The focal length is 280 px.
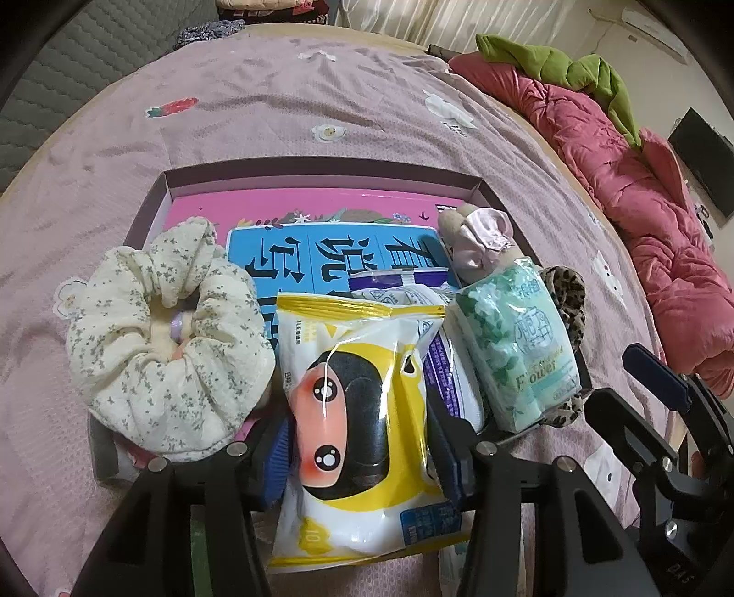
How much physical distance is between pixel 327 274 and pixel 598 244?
44.4cm

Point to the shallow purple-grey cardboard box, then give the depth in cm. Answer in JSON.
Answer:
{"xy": [321, 166], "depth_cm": 20.9}

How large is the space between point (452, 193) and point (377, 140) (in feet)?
0.34

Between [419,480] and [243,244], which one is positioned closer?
[419,480]

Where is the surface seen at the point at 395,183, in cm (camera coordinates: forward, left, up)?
(23.5, -2.9, 12.6)

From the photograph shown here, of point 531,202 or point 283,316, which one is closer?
point 283,316

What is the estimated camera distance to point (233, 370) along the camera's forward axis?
0.294 feet

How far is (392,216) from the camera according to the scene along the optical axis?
0.22 metres

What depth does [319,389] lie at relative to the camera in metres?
0.10

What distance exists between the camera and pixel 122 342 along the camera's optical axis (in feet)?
0.23

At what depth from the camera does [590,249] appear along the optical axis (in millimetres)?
308

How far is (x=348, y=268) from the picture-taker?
186 mm

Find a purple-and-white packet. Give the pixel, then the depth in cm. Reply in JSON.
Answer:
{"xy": [447, 368], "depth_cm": 13.0}

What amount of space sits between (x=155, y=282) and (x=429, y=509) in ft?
0.44

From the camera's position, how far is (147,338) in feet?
0.27

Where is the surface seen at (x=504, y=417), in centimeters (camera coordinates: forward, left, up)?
(11.8, -6.7, -4.6)

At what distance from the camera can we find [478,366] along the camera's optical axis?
129mm

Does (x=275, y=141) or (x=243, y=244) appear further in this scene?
(x=275, y=141)

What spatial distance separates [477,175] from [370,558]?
35.5 cm
